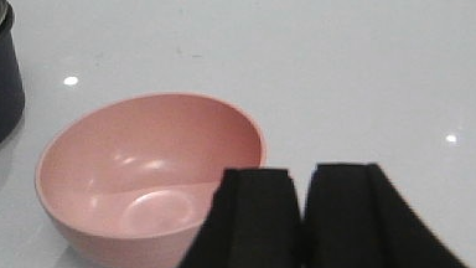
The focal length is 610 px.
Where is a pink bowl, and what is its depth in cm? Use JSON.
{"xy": [127, 180], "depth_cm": 39.7}
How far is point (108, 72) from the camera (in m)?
0.556
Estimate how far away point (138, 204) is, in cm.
39.4
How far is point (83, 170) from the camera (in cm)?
38.8
